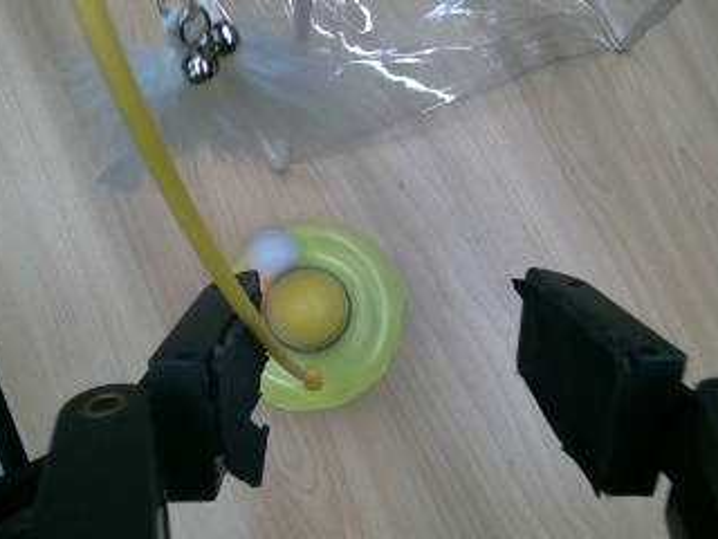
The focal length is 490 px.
Question: Tell me if the orange ball is farther away than the spot at (452,160). Yes or no?
Answer: no

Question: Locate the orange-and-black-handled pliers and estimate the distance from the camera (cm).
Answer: I'd need a view that shows the orange-and-black-handled pliers, and this one doesn't.

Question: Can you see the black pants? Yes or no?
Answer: no

